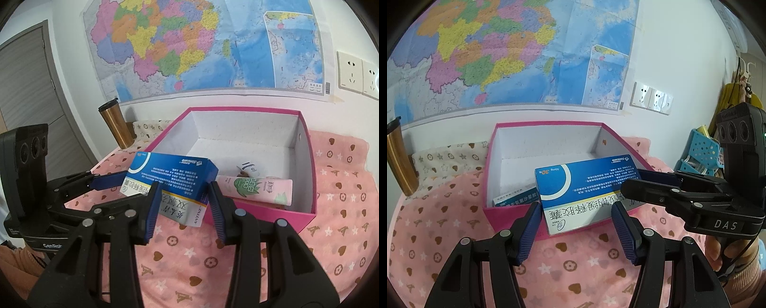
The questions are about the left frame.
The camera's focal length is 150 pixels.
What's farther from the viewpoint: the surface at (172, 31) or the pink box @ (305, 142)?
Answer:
The surface at (172, 31), I'd say.
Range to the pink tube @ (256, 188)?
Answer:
The depth is 19.5cm.
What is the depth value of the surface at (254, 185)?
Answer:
Approximately 20.0cm.
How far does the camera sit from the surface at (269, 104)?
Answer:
30.6cm from the camera.
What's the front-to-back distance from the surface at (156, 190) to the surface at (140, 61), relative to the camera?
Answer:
33.0cm farther.
